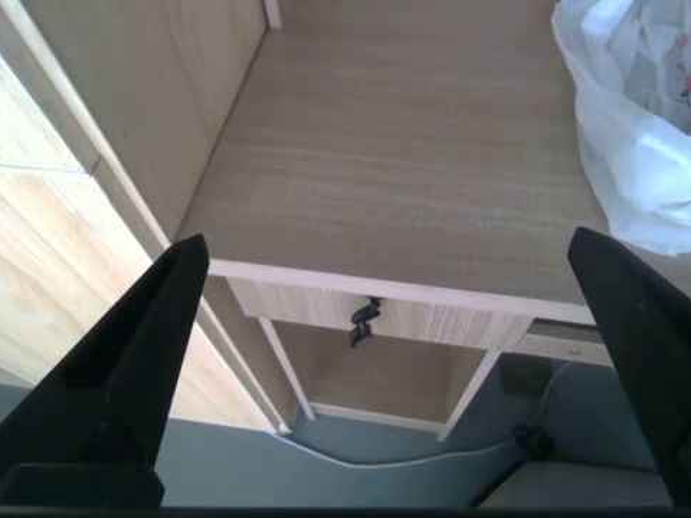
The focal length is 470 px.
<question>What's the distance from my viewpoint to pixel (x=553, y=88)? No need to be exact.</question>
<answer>It's 49 cm away.</answer>
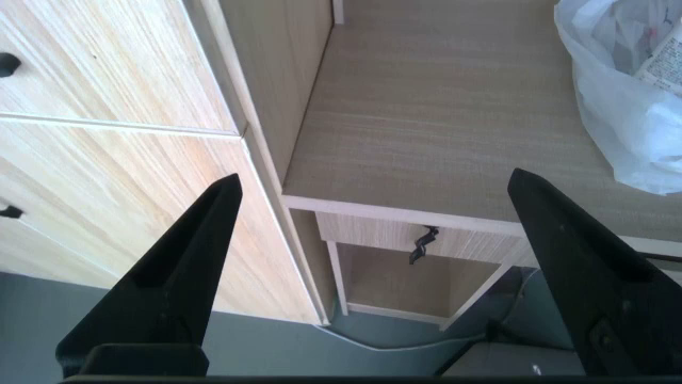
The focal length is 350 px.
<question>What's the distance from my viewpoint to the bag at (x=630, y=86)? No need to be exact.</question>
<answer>It's 34 cm away.</answer>
